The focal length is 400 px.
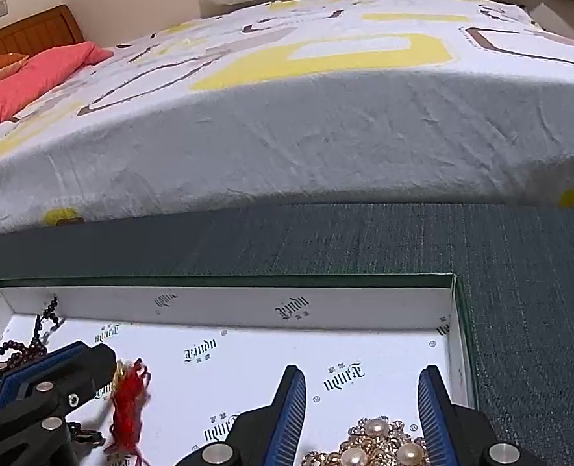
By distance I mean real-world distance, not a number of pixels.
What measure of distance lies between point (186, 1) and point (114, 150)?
164.6 centimetres

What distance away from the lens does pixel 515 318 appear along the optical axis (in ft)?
0.610

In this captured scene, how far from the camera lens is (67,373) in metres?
0.137

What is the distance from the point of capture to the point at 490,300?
0.202 meters

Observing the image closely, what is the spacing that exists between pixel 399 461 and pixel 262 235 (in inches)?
8.10

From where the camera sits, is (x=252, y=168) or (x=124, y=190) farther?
(x=124, y=190)

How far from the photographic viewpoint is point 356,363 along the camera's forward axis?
0.175 m

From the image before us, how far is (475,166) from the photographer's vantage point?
299mm

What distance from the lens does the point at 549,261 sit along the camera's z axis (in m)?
0.217

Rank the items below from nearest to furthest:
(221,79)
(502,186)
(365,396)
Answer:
(365,396), (502,186), (221,79)

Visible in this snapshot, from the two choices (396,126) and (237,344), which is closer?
(237,344)

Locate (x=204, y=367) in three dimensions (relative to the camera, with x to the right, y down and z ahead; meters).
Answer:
(-0.044, 0.067, 0.193)

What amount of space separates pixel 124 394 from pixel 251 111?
0.836 feet

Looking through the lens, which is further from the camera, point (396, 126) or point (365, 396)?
point (396, 126)

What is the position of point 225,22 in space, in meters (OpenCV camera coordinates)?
(-0.231, -0.702, 1.201)

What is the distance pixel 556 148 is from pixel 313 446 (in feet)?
0.956

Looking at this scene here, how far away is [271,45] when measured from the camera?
538mm

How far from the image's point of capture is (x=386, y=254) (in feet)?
0.856

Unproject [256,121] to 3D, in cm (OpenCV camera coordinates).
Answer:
(-2.9, -9.8, 34.5)

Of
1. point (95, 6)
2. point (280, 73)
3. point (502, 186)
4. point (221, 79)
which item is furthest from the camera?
point (95, 6)

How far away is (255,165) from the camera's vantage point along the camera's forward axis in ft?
1.171

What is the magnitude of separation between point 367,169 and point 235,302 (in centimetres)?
18.1

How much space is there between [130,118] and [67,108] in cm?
37.6
